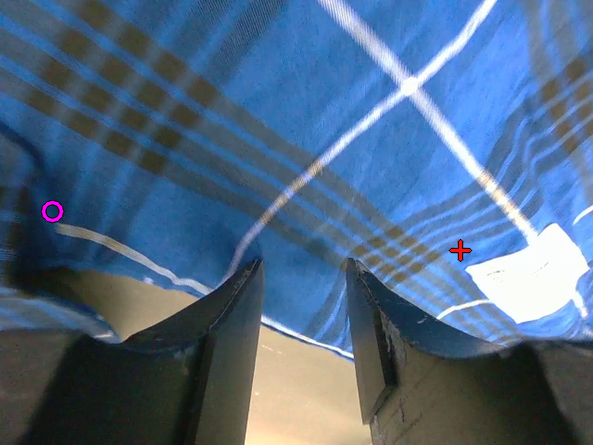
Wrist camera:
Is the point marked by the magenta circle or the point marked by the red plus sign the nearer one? the point marked by the magenta circle
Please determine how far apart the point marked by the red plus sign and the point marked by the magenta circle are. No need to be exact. 163 mm
